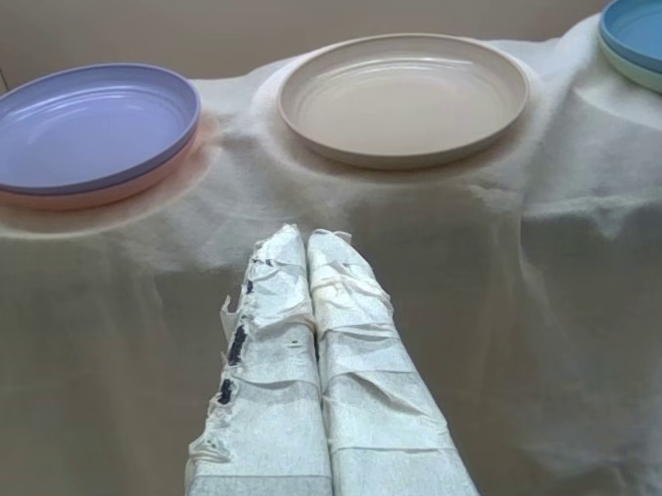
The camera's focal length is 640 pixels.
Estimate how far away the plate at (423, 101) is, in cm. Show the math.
Actual size ≈ 20.0 cm
Endpoints: (278, 101), (527, 101)
Size in pixels = 527 − 278 = 249 px
Depth = focal length × actual size / size in pixels = 640 × 20.0 / 249 = 51.4 cm
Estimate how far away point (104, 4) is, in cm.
69.4
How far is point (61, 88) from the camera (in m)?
0.594
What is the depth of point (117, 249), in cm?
46.2
